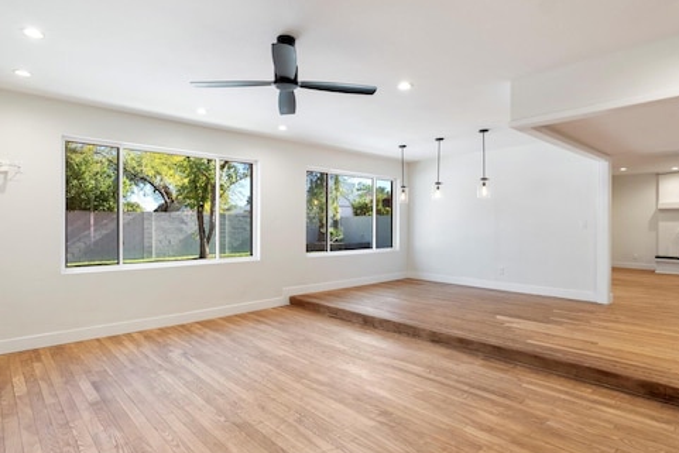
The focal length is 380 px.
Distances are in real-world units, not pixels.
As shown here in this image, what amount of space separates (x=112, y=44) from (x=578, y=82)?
3.91m

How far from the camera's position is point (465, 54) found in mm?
3137

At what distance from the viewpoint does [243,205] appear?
19.7ft

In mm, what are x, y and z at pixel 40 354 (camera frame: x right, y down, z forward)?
(-3143, 1351, 3929)

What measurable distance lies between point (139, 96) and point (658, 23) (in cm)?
470

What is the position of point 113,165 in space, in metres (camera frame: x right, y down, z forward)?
(-2.88, -0.77, 4.79)

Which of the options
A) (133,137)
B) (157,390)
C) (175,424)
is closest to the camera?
(175,424)

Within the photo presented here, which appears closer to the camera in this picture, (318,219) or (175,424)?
(175,424)

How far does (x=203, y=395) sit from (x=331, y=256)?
422cm

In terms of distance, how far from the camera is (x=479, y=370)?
11.7 feet

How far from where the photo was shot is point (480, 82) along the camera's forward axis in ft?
12.3

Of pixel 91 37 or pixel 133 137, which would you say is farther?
pixel 133 137

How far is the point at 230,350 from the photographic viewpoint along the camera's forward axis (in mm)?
4078

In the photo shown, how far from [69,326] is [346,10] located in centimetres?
448

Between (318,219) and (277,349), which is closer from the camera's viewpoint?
(277,349)

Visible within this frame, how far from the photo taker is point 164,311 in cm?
504

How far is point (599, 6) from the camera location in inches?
95.8

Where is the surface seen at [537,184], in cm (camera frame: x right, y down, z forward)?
(343, -73, 653)

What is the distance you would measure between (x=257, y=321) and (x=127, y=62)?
11.5ft

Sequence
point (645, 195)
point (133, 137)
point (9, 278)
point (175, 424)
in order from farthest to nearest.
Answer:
point (645, 195), point (133, 137), point (9, 278), point (175, 424)

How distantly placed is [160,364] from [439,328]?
9.96 feet

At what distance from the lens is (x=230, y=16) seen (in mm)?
2579

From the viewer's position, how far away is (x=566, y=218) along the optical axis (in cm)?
620
